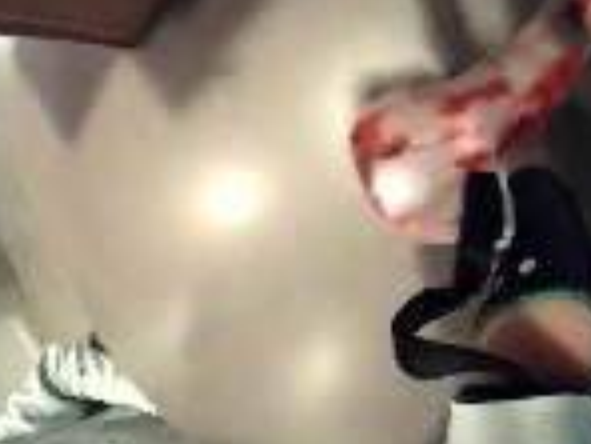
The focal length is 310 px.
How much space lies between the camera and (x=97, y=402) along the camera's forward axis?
482mm

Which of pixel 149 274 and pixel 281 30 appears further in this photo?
pixel 149 274

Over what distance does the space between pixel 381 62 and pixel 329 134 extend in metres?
0.042

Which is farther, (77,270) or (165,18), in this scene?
(77,270)

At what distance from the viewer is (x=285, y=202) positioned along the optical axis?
16.7 centimetres

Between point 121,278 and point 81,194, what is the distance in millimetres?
81

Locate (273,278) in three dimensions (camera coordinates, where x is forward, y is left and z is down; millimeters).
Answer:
(184, 12, 33)

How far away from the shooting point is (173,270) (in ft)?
0.685

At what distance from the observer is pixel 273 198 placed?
16.8 cm

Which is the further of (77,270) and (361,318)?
(77,270)

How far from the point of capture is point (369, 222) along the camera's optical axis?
0.157 meters

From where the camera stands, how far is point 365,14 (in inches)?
4.91

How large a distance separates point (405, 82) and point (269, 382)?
0.671 ft

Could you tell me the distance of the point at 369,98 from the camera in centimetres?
13.8

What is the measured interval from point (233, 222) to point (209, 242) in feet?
0.079

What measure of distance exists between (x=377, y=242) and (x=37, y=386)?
2.075ft

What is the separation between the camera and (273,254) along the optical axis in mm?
179

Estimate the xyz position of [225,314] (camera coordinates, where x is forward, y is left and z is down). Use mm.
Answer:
(205, 45, 64)

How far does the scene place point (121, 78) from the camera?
0.174 metres

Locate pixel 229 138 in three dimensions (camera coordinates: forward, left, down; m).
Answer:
(0.165, 0.036, -0.047)

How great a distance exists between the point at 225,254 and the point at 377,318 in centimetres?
9.6
